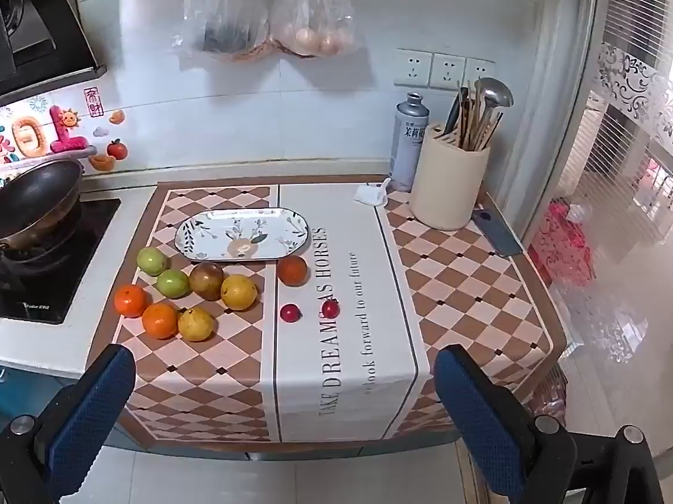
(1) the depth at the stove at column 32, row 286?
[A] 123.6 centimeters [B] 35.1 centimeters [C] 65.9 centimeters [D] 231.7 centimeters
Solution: C
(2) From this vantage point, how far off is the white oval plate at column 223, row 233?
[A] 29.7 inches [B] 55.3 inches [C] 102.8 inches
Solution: A
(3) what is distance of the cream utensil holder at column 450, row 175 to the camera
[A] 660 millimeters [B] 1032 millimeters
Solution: A
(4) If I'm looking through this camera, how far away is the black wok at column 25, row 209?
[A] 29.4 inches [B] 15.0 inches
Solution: A
